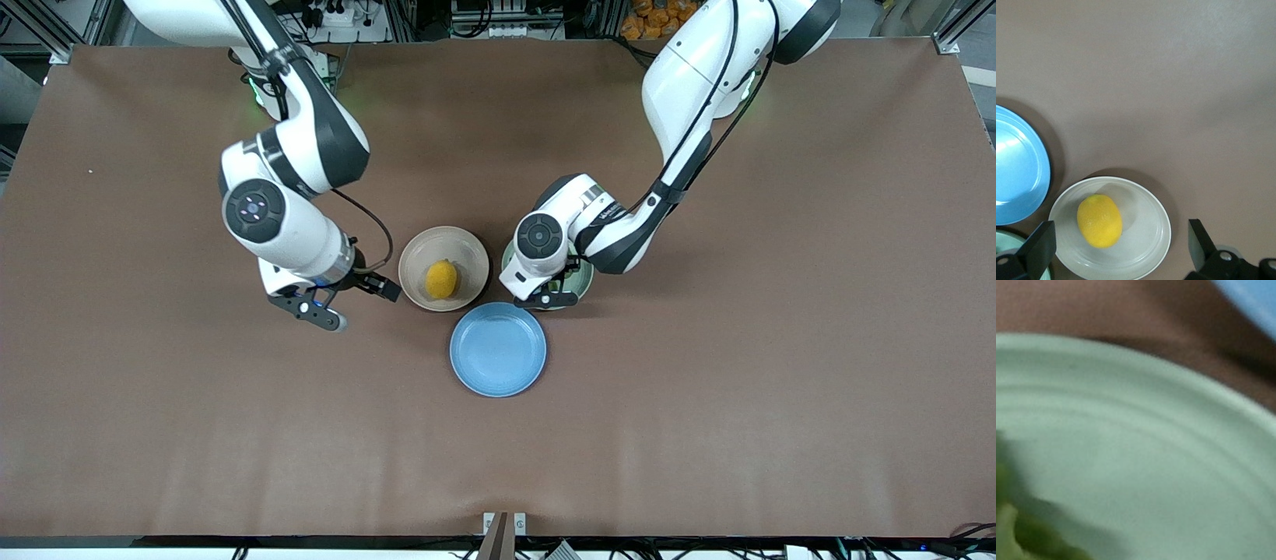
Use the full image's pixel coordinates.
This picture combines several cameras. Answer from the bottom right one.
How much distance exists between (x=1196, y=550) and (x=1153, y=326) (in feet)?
0.184

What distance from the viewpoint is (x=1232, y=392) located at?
0.122 meters

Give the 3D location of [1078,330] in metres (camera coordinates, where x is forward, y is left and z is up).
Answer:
(0.129, 0.014, 0.021)

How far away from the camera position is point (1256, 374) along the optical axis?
0.434ft

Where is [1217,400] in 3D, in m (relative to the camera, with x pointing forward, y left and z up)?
(0.122, -0.017, 0.004)

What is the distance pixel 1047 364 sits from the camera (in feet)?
0.384

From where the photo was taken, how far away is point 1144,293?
0.419 feet

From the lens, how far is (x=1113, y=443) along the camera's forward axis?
12.6 cm

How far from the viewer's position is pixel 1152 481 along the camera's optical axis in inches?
5.09

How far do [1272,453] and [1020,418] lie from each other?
58 mm

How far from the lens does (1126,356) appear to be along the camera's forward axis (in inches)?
4.60

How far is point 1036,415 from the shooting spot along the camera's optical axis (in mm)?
124

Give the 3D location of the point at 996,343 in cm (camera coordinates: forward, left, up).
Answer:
(11.4, 3.0, 1.6)

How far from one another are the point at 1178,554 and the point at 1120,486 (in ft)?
0.078

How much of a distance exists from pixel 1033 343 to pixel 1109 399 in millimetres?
21

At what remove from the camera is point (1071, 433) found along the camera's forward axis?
0.411 feet

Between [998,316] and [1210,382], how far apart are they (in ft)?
0.172

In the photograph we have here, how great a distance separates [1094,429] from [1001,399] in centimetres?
2.3
